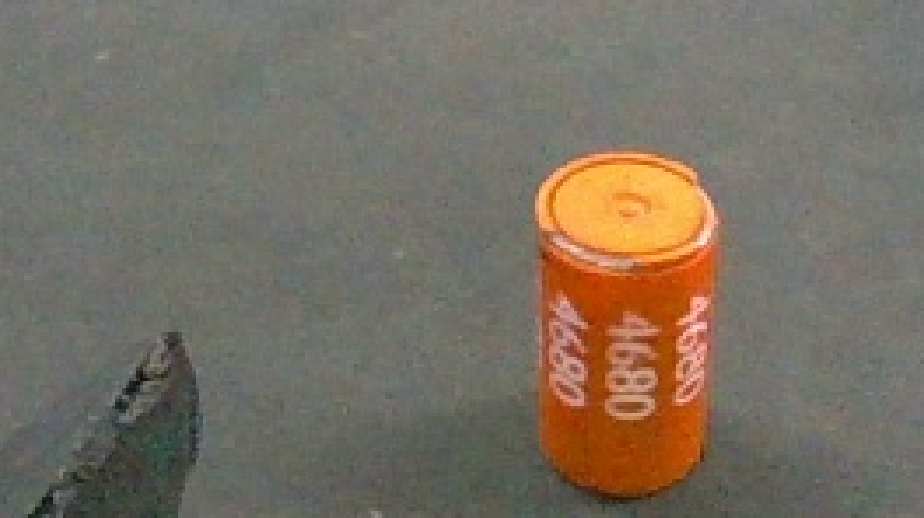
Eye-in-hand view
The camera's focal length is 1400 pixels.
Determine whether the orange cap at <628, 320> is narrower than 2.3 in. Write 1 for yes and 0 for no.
1

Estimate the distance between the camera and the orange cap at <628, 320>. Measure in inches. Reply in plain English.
The range from the camera to the orange cap at <628, 320> is 13.2 in.

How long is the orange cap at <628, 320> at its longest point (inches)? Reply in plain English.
The longest side of the orange cap at <628, 320> is approximately 3.6 in.

